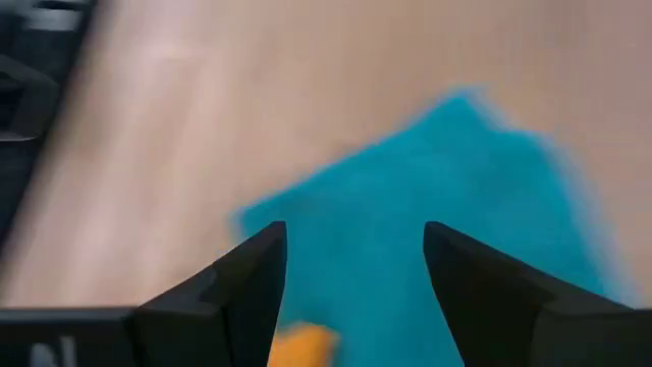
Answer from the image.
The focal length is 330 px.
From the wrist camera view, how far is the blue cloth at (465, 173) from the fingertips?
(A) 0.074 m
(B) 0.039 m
A
